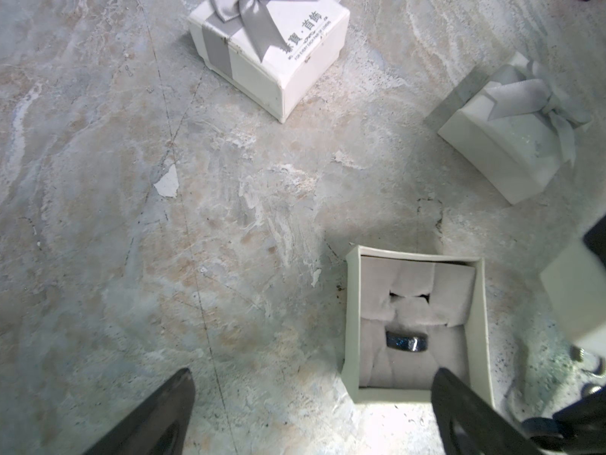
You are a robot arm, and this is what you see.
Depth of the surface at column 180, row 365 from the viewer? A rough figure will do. 6 in
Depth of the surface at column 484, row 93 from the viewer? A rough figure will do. 7 in
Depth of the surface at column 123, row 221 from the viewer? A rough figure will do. 6 in
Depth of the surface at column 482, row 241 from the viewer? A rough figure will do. 7 in
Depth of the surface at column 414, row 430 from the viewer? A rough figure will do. 6 in
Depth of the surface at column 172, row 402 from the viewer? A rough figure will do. 3 in
